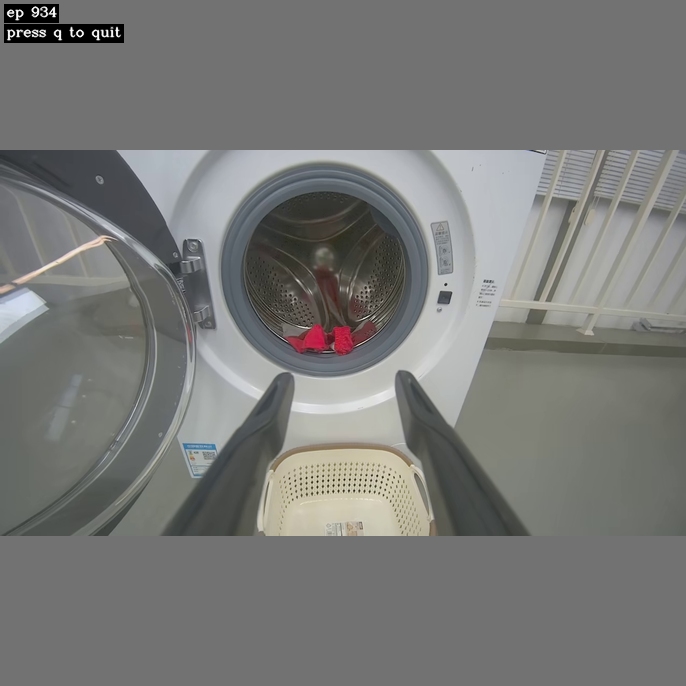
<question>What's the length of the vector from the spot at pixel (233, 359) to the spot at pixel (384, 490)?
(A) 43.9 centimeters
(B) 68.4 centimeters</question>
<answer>A</answer>
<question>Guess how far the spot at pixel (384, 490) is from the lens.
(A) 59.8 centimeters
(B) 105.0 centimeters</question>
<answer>A</answer>
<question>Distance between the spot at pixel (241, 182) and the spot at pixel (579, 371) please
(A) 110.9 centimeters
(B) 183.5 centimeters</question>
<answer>B</answer>
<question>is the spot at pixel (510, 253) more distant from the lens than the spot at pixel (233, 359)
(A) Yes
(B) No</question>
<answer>B</answer>
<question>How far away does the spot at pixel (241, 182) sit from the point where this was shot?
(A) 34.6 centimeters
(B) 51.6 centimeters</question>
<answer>A</answer>
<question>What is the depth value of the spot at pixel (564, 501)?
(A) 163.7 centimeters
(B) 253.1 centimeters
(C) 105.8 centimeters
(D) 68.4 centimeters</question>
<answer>D</answer>
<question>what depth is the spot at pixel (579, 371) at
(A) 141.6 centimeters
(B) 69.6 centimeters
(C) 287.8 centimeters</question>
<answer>A</answer>
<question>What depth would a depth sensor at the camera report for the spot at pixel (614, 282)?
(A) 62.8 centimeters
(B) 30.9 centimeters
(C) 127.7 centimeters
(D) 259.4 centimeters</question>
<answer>C</answer>
